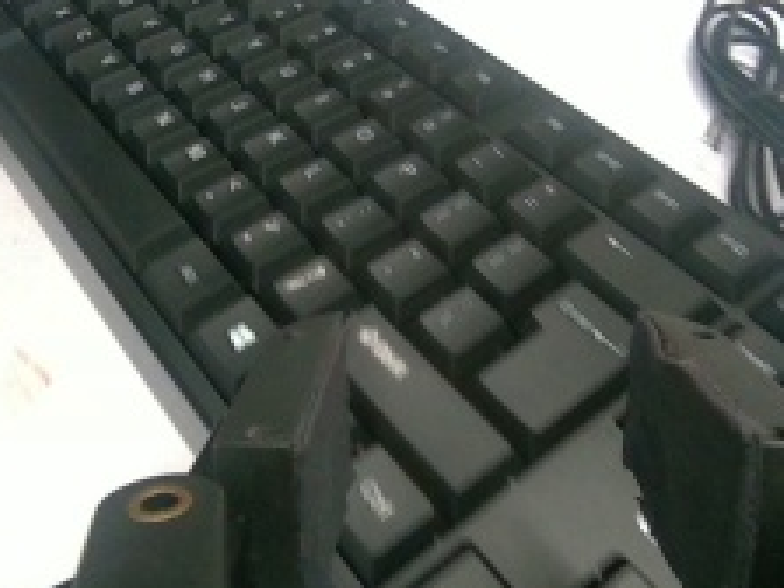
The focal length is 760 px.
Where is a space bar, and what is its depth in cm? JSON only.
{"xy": [138, 218], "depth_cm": 18.6}
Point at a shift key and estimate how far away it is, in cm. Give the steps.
Position in the image: (446, 446)
Endpoints: (381, 442), (446, 384)
Size in the image = √((446 − 381)² + (442 − 384)²) = 87 px
Physical size ≈ 1.7 cm
Depth = focal length × physical size ÷ size in the image = 760 × 1.7 ÷ 87 = 14.9 cm
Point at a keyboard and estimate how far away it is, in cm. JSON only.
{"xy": [295, 162], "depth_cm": 19.7}
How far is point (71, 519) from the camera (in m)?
0.157
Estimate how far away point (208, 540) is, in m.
0.064
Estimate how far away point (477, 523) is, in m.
0.138
